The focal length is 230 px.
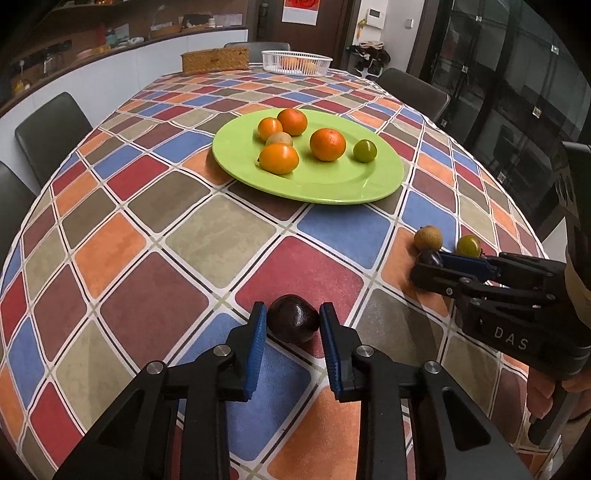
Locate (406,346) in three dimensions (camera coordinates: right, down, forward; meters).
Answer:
(0.077, 0.065, 0.132)

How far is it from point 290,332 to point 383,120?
46.0 centimetres

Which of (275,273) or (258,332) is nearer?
(258,332)

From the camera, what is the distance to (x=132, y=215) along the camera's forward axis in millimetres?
173

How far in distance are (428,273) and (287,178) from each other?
0.151 m

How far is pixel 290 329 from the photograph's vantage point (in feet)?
0.378

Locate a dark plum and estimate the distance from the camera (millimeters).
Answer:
(294, 323), 116 millimeters

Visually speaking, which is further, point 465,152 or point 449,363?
point 465,152

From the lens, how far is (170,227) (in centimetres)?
16.9

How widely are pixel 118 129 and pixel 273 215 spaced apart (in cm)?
39.5

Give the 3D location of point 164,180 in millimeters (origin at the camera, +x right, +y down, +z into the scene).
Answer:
(-136, -75, 205)

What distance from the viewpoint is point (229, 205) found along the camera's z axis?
189mm

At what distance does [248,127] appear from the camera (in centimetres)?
25.6

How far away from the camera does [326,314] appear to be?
10.9 centimetres

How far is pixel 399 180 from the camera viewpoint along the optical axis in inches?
8.29

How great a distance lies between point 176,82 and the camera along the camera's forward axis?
522 mm

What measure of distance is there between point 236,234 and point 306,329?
9.2 centimetres

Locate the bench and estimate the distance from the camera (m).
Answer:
(207, 236), 0.167 m

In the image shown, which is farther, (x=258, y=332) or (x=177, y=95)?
(x=177, y=95)
